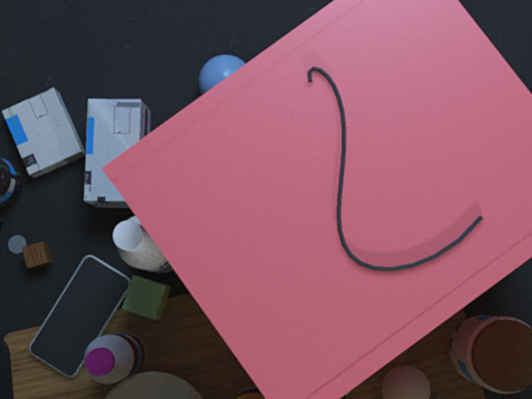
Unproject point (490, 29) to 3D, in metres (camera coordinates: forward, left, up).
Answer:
(1.201, -0.284, 0.215)

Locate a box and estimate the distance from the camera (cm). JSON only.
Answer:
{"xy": [43, 133], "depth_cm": 118.1}

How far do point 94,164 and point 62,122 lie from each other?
9.2cm

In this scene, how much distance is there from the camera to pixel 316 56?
772 millimetres

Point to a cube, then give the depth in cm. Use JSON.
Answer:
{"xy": [146, 298], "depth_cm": 113.8}

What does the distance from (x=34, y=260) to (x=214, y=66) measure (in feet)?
1.06

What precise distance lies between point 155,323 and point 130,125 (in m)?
0.25

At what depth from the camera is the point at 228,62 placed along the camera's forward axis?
1.15 m

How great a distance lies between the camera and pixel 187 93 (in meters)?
1.21

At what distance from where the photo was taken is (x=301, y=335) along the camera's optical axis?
29.44 inches

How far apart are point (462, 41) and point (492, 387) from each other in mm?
425

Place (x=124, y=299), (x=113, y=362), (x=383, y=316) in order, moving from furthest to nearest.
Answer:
1. (x=124, y=299)
2. (x=113, y=362)
3. (x=383, y=316)

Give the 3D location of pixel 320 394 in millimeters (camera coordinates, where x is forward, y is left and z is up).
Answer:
(742, -42, -152)

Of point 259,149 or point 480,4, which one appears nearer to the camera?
point 259,149

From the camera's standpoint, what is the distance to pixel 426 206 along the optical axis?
755 millimetres

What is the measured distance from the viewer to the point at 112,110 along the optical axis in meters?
1.13

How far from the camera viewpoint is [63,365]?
1.17 meters

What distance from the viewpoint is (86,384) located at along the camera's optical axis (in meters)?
1.17

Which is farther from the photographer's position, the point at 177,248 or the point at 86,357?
the point at 86,357
